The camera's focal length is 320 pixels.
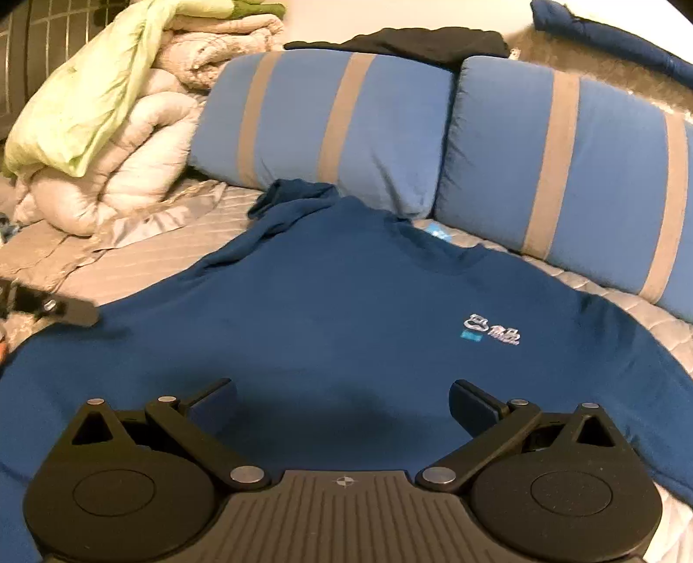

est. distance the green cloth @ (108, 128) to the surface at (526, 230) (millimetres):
746
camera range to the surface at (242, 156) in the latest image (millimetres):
629
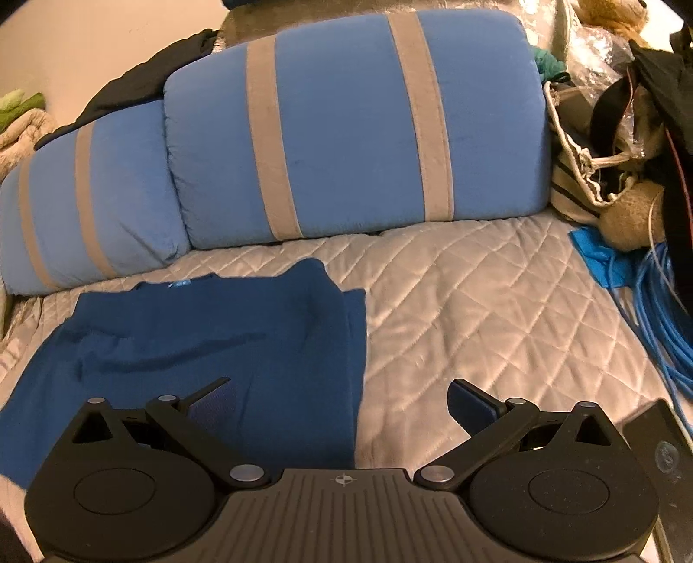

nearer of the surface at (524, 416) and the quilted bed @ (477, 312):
surface at (524, 416)
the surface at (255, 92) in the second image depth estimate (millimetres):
351
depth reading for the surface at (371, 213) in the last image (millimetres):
424
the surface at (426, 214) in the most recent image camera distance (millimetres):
419
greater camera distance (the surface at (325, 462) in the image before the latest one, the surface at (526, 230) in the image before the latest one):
surface at (526, 230) in the image before the latest one
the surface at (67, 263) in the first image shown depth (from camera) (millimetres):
430
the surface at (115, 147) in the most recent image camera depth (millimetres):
398
